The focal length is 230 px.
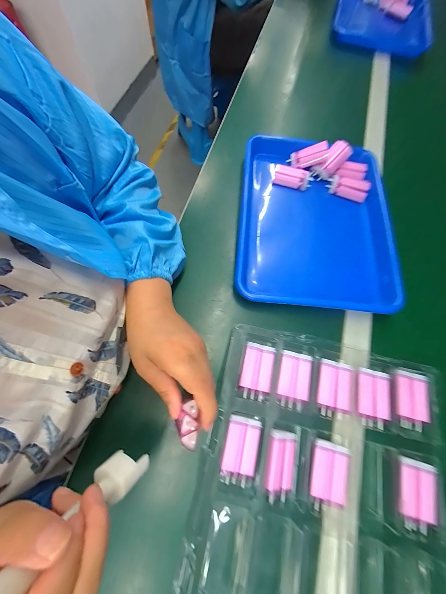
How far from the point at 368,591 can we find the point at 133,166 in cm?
59.0

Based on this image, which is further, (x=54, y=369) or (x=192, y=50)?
(x=192, y=50)

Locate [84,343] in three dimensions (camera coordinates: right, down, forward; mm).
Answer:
(-131, 44, 219)

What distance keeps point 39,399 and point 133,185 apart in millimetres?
262

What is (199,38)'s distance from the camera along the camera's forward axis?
3.209ft

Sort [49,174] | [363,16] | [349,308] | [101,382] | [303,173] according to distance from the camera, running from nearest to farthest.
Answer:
[49,174]
[101,382]
[349,308]
[303,173]
[363,16]

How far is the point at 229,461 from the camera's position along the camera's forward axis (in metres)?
0.270

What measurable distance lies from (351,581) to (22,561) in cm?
33.3

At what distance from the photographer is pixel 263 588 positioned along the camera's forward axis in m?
0.255

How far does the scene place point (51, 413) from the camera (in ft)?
0.656

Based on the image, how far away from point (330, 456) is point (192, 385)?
0.205 metres

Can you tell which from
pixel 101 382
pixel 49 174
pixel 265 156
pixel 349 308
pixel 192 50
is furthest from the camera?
pixel 192 50

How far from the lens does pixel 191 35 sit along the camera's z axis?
3.246 ft

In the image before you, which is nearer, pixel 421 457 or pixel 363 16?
pixel 421 457

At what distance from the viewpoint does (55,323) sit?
20.4cm

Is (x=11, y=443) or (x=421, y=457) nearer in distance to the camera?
(x=11, y=443)

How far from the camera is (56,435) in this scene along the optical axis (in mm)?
201

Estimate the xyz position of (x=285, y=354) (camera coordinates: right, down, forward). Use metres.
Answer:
(0.085, 0.078, 0.315)

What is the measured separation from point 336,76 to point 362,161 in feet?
2.087

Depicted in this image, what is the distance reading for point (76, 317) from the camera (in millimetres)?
216

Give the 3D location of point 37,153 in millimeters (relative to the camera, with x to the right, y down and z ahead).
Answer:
(-144, -112, 180)

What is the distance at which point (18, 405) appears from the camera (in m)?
0.182

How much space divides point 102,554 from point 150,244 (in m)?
0.252
